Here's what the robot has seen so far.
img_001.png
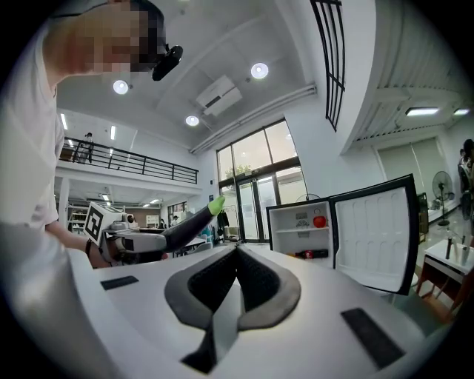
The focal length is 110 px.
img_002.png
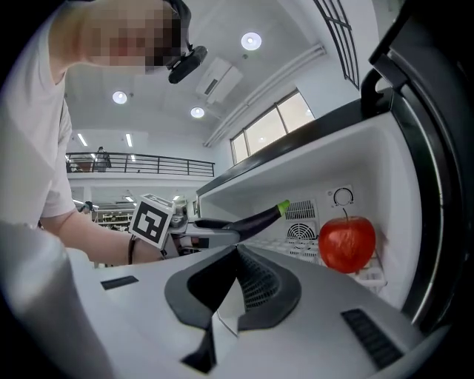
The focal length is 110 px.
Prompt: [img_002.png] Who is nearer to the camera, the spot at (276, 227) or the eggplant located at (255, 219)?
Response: the eggplant located at (255, 219)

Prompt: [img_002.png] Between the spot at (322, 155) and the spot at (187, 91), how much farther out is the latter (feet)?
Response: 9ft

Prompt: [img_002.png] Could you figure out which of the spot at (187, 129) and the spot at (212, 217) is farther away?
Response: the spot at (187, 129)

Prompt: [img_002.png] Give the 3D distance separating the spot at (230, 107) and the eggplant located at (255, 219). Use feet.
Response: 17ft

